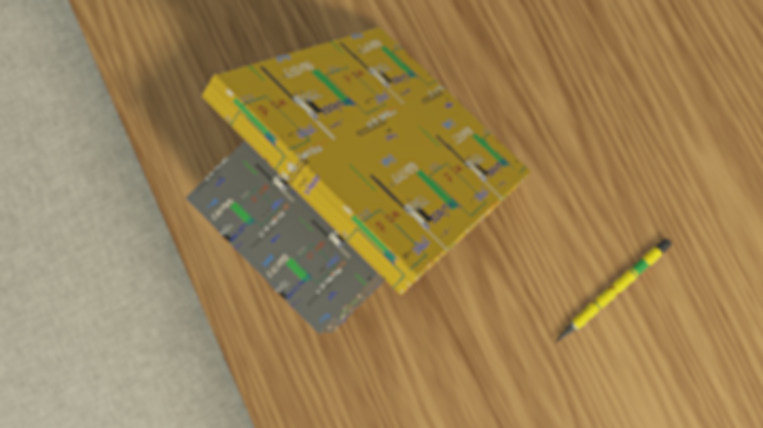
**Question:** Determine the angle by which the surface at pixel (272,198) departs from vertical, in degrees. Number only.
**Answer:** 90

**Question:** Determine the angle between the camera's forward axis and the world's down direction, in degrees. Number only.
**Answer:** 8

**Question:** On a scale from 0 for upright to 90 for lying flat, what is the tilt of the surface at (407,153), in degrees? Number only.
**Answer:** 38

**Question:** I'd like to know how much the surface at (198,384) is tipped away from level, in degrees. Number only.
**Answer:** 0

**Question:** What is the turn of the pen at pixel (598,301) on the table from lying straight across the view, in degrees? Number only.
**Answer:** 40

